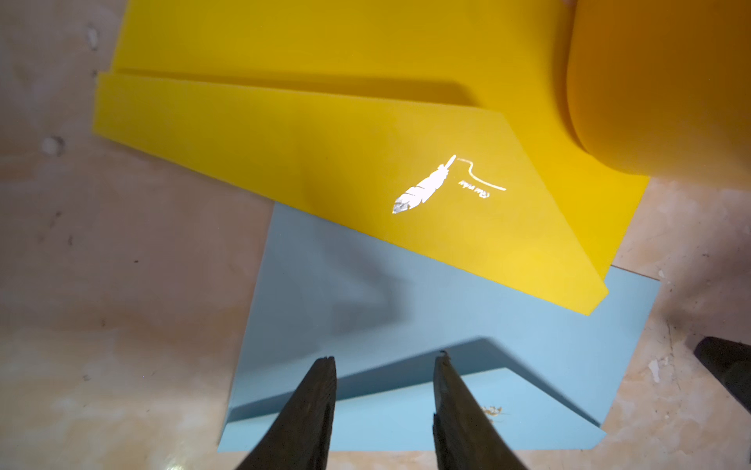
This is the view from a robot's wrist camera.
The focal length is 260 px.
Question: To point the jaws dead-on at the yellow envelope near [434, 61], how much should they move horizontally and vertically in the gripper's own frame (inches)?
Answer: 0.8 inches right, 3.7 inches up.

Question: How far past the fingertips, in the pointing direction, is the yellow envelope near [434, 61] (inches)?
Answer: 1.9 inches.

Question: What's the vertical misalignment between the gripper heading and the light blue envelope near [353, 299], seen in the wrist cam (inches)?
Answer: 0.6 inches up.

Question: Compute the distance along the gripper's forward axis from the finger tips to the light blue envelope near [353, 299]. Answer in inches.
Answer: 0.8 inches.

